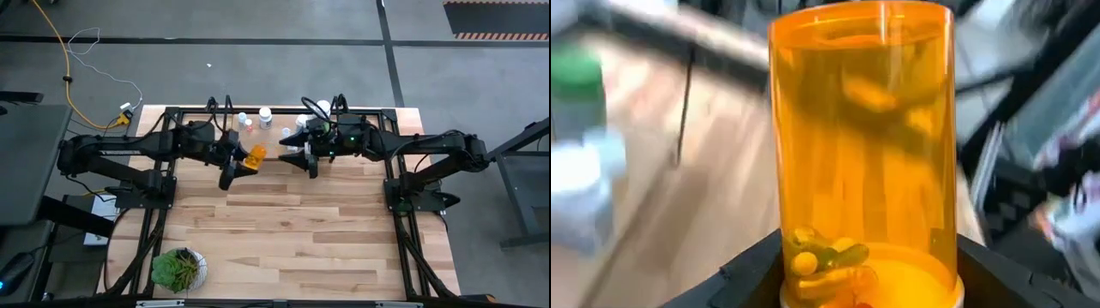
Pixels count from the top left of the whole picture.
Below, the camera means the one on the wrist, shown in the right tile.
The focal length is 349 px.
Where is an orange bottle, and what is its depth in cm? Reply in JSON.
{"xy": [863, 161], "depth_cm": 7.1}
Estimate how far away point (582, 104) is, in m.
0.317
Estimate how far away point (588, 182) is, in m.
0.252
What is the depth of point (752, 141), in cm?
53.3
